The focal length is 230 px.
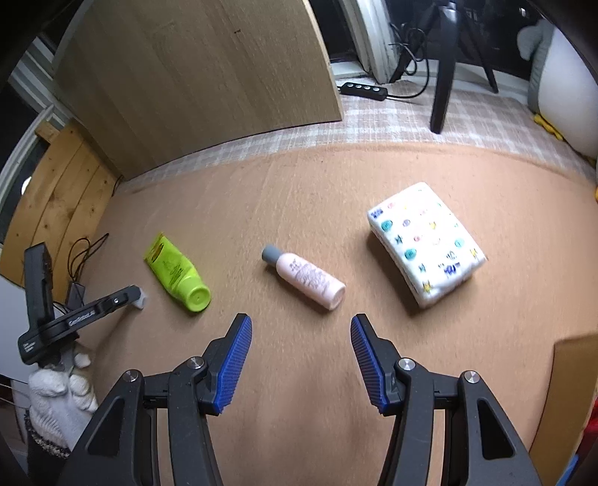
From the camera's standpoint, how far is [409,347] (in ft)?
0.440

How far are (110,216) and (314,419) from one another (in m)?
0.595

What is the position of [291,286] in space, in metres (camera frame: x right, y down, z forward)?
(-0.007, 0.022, 0.182)

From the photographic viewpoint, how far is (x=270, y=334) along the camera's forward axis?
0.566 ft

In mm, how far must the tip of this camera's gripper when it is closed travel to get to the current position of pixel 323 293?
30

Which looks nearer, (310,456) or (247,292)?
(310,456)

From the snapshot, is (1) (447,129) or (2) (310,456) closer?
(2) (310,456)

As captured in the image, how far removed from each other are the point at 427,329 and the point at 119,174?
28.38 inches

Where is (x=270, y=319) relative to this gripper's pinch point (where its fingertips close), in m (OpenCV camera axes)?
(-0.025, 0.011, 0.048)

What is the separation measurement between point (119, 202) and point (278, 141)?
0.441 meters

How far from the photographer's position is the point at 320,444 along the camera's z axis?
126 millimetres

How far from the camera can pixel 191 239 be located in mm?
248

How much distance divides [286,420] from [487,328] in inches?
6.26

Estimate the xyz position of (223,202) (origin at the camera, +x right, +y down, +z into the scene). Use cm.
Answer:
(-8.9, -6.6, 25.1)

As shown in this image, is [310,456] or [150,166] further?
[150,166]

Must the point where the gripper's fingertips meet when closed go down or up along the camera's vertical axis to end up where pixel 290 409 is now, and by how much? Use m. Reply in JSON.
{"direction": "down", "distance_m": 0.074}

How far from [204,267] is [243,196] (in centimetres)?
8.8

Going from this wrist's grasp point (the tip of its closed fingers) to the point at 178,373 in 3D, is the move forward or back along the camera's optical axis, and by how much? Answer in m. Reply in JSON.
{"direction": "back", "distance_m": 0.061}

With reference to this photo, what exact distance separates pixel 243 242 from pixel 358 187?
0.118 m

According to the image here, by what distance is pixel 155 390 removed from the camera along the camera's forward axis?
62mm

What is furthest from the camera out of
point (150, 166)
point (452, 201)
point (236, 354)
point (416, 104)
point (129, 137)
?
point (150, 166)

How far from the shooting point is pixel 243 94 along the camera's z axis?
0.233m

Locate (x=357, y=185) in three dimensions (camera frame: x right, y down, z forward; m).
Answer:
(0.051, -0.066, 0.195)

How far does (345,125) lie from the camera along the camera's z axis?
0.236 meters

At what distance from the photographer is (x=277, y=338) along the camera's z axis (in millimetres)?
169

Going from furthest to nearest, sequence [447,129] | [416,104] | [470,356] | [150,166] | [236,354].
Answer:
[150,166]
[416,104]
[447,129]
[470,356]
[236,354]

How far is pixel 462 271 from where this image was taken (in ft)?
0.373
